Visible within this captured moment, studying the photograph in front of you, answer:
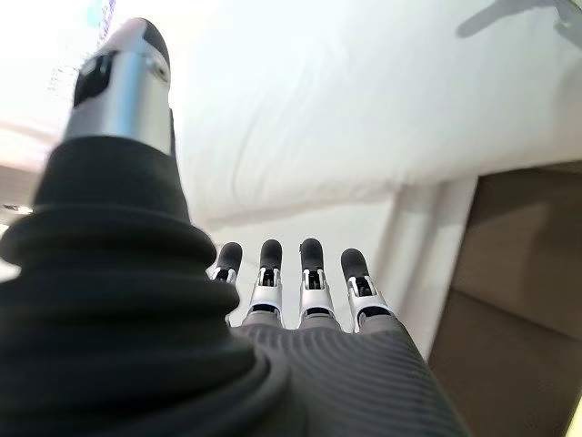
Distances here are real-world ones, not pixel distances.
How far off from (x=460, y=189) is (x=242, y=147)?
1.237ft

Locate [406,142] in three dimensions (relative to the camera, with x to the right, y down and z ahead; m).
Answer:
(0.171, -0.075, 0.365)

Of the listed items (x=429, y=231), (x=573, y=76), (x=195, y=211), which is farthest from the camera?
(x=195, y=211)

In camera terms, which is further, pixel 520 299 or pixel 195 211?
pixel 195 211

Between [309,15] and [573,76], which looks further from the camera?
[309,15]

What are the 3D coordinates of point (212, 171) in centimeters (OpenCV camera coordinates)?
(-13.2, -6.8, 63.3)

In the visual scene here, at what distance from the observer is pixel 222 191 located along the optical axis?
0.624 metres

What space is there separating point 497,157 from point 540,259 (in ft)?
0.509

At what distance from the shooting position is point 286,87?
0.514 m

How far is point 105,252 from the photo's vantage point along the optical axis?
0.053m

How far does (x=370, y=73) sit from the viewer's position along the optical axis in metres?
0.405

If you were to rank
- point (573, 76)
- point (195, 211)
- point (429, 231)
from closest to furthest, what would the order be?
point (573, 76) < point (429, 231) < point (195, 211)

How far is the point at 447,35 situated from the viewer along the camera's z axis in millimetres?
353

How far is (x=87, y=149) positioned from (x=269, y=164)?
0.459m

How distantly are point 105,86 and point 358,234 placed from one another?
1.338 feet

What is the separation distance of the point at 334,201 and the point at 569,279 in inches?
11.68

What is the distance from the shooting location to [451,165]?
13.84 inches

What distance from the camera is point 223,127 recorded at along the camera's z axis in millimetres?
626

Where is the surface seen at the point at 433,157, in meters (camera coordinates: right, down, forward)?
(0.197, -0.054, 0.352)

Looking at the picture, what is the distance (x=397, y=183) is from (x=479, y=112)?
0.115m

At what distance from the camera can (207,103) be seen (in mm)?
691

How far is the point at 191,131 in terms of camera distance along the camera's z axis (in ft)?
2.367

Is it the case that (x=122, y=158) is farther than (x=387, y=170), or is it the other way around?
(x=387, y=170)
